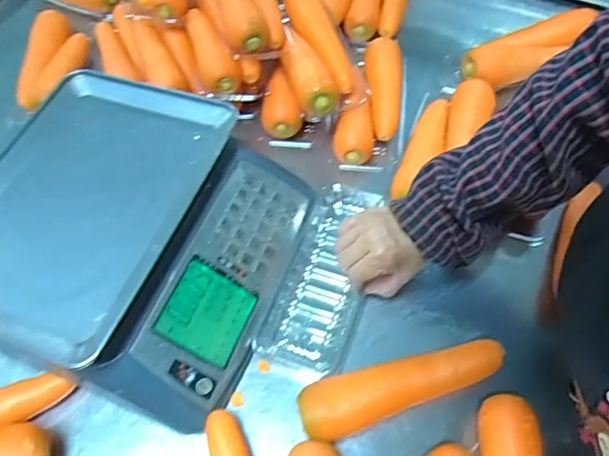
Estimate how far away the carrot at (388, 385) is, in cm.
49.7
